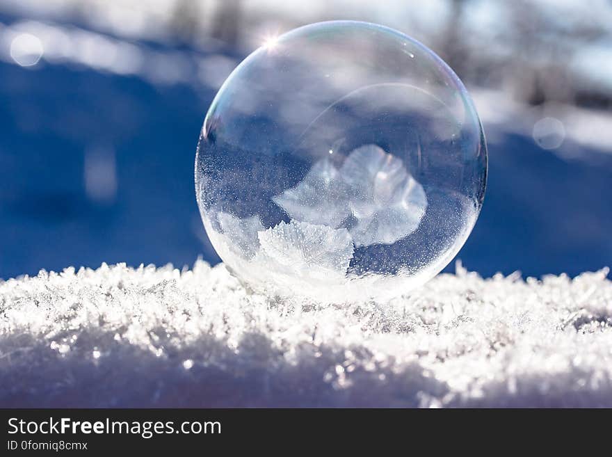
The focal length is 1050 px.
[INFO] the transparent sphere at (x=339, y=165) grip opening (cm): 7.0
[INFO] viewer distance to the transparent sphere at (x=339, y=165) (cm): 24.7
